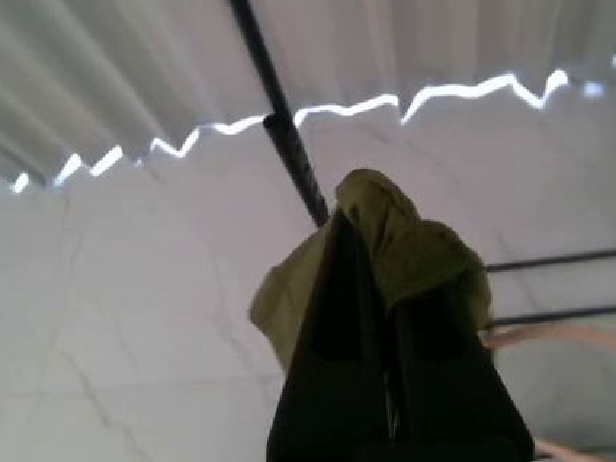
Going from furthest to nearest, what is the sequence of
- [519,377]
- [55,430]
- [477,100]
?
[477,100]
[55,430]
[519,377]

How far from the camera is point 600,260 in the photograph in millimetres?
1140

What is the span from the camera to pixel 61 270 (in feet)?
5.021

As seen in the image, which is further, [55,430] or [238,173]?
[238,173]

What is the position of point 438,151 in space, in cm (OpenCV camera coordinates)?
(39.7, -24.0, 141.8)

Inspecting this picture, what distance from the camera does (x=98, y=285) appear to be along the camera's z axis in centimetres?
146.9

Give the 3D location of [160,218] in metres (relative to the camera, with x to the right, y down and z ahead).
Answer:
(-0.471, -0.040, 1.543)

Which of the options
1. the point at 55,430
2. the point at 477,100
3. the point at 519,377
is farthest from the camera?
the point at 477,100

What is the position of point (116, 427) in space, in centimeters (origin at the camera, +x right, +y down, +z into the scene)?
(-48.5, 50.3, 122.9)

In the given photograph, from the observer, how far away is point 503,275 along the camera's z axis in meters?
1.185

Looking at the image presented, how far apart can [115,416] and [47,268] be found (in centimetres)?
57.9

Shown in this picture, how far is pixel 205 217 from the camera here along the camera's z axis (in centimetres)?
150.5

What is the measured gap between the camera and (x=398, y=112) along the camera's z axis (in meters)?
1.494

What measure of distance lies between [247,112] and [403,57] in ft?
1.786

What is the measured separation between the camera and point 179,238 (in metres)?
1.486

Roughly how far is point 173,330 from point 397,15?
3.440ft

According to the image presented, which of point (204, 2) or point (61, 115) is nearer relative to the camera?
point (204, 2)

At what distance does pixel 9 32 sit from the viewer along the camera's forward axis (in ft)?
4.097

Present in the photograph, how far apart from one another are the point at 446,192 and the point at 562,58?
52.2cm

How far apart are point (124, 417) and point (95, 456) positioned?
0.108 m

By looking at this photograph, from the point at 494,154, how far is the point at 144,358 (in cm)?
114.8

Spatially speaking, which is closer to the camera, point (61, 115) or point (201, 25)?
point (201, 25)

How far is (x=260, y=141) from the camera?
160.0 centimetres
